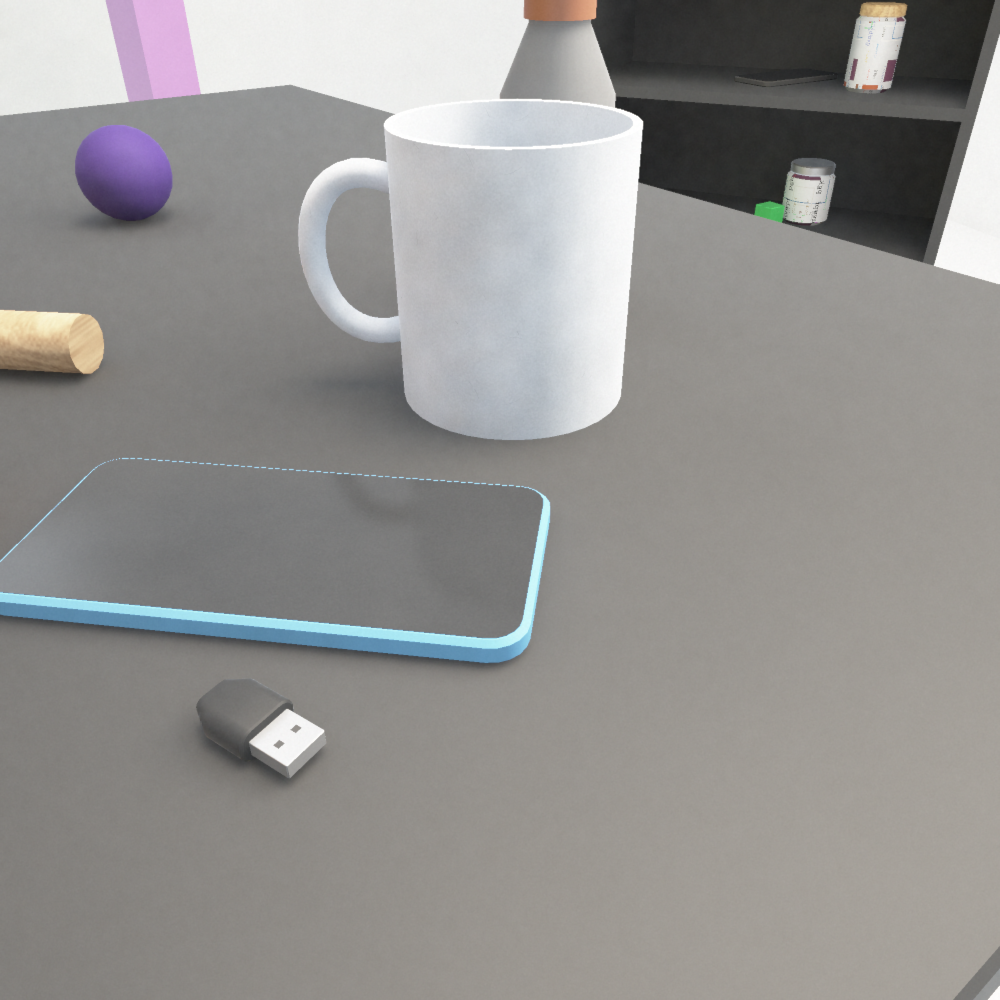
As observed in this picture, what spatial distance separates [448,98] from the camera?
2.955 metres

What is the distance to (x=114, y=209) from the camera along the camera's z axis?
52.8 cm

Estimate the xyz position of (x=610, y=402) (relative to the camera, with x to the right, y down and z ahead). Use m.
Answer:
(0.043, -0.038, 0.328)

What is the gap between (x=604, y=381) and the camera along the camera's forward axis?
1.043 ft

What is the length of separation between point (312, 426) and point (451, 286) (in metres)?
0.079

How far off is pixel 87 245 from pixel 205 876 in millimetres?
450

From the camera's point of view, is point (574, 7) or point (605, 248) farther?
point (574, 7)

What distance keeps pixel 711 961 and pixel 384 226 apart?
1.554ft

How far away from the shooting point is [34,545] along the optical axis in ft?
0.816

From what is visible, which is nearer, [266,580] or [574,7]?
[266,580]

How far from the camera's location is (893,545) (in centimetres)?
25.9

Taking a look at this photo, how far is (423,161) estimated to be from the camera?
0.883ft

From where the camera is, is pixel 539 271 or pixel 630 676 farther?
pixel 539 271

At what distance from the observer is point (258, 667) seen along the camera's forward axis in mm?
218

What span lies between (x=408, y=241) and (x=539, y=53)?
4.74 inches

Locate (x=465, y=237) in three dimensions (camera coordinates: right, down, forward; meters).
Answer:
(-0.011, -0.085, 0.275)

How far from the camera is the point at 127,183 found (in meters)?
0.517

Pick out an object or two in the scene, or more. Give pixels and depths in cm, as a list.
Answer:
- mug (498, 260): 27.7 cm
- USB stick (258, 725): 19.1 cm
